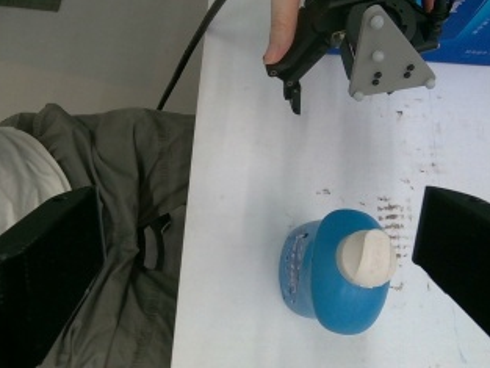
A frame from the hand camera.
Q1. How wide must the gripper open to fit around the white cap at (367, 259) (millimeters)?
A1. 33 millimeters

